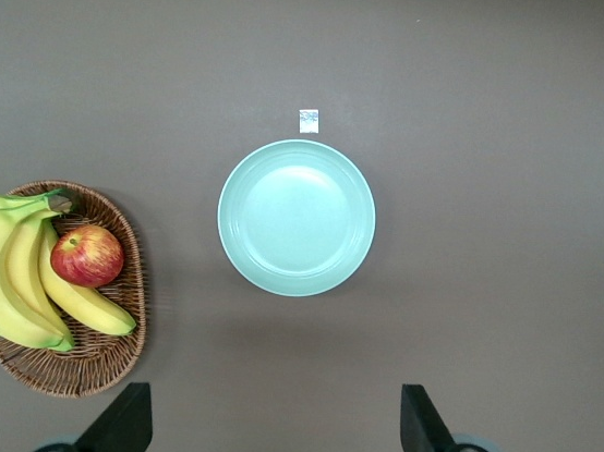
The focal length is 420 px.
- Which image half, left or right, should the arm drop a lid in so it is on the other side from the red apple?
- Right
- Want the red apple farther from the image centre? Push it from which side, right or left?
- Right
